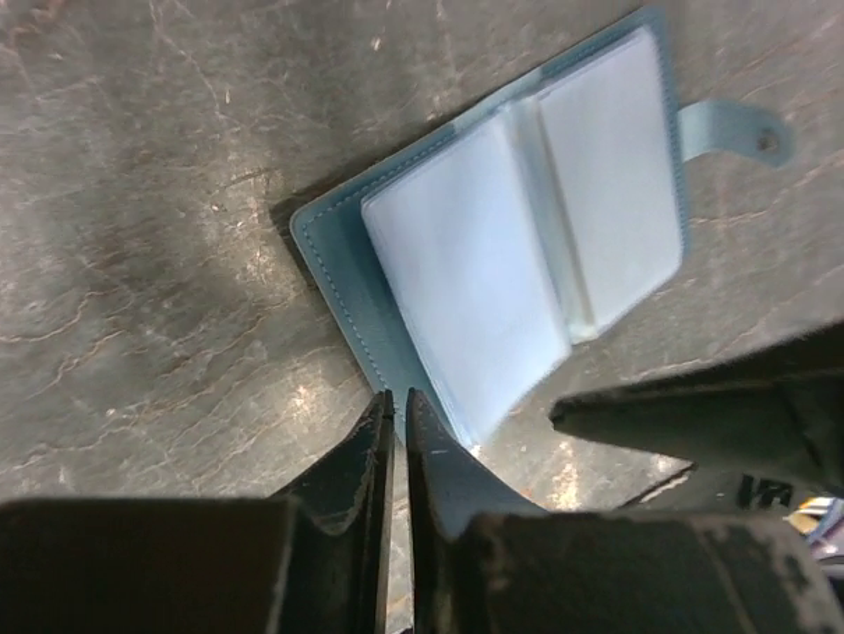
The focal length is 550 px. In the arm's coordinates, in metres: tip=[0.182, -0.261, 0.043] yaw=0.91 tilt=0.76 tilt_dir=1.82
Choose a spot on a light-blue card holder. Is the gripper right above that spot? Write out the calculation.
Light-blue card holder: at (486, 250)
Going straight down, the gripper lands at: (347, 372)
Error right in the image ≈ 0.047 m
Error up in the image ≈ 0.038 m
Image right, in the arm's axes = (cos(yaw), sin(yaw)) = (cos(0.91), sin(0.91)) = (0.614, 0.790)
Image up, in the arm's axes = (-sin(yaw), cos(yaw)) = (-0.790, 0.614)
Move = error right × image right + error up × image up = 0.047 × (0.614, 0.790) + 0.038 × (-0.790, 0.614) = (-0.001, 0.060) m
Goal = tip + move = (0.182, -0.261) + (-0.001, 0.060) = (0.181, -0.201) m
Length of the move = √((-0.001)² + 0.060²) = 0.060 m
Lined up (within 0.02 m)? 0.060 ≥ 0.02, so no
